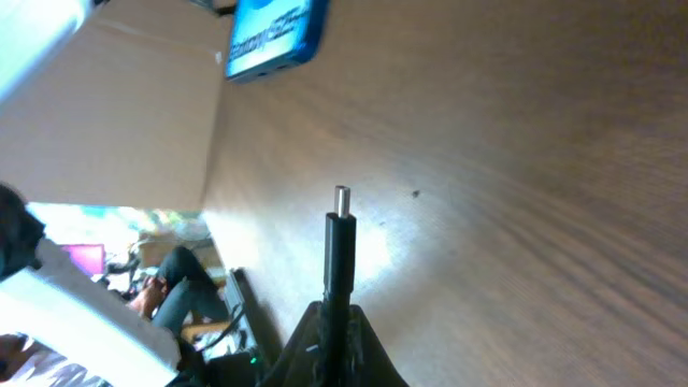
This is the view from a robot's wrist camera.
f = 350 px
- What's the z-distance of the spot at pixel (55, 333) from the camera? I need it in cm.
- 30.9 cm.
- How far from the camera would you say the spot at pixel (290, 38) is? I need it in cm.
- 12.1 cm.
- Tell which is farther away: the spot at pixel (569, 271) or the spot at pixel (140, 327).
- The spot at pixel (140, 327).
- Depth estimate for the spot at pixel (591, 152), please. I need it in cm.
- 18.8 cm.
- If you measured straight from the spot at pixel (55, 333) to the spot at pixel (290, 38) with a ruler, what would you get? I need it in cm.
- 35.3 cm.
